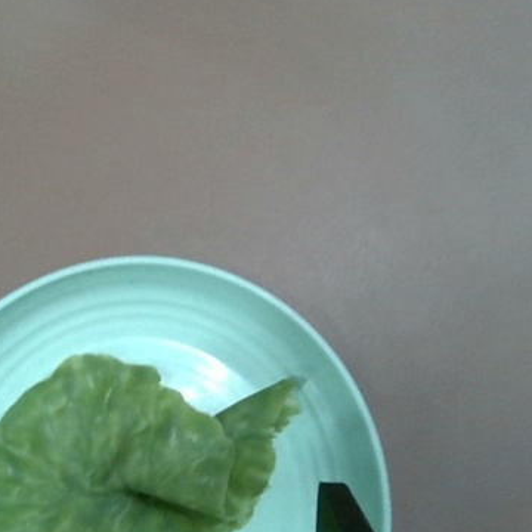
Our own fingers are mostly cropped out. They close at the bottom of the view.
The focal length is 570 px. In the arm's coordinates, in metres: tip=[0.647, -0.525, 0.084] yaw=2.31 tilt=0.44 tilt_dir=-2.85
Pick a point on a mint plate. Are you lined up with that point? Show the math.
Mint plate: at (138, 274)
Spot straight below the gripper: (124, 499)
Error right in the image ≈ 0.005 m
Error up in the image ≈ 0.097 m
Image right, in the arm's axes = (cos(yaw), sin(yaw)) = (cos(2.31), sin(2.31)) = (-0.674, 0.739)
Image up, in the arm's axes = (-sin(yaw), cos(yaw)) = (-0.739, -0.674)
Move = error right * image right + error up * image up = 0.005 * (-0.674, 0.739) + 0.097 * (-0.739, -0.674) = (-0.075, -0.062) m
Goal = tip + move = (0.647, -0.525) + (-0.075, -0.062) = (0.572, -0.587) m
Length of the move = sqrt((-0.075)^2 + (-0.062)^2) = 0.097 m
Lined up (within 0.02 m)? 0.097 >= 0.02, so no
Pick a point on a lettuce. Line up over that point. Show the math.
Lettuce: at (121, 510)
Spot straight below the gripper: (124, 499)
Error right in the image ≈ -0.001 m
Error up in the image ≈ -0.004 m
Image right, in the arm's axes = (cos(yaw), sin(yaw)) = (cos(2.31), sin(2.31)) = (-0.674, 0.739)
Image up, in the arm's axes = (-sin(yaw), cos(yaw)) = (-0.739, -0.674)
Move = error right * image right + error up * image up = -0.001 * (-0.674, 0.739) + (-0.004) * (-0.739, -0.674) = (0.004, 0.002) m
Goal = tip + move = (0.647, -0.525) + (0.004, 0.002) = (0.651, -0.523) m
Length of the move = sqrt(0.004^2 + 0.002^2) = 0.004 m
Already lined up (within 0.02 m)? 0.004 < 0.02, so yes
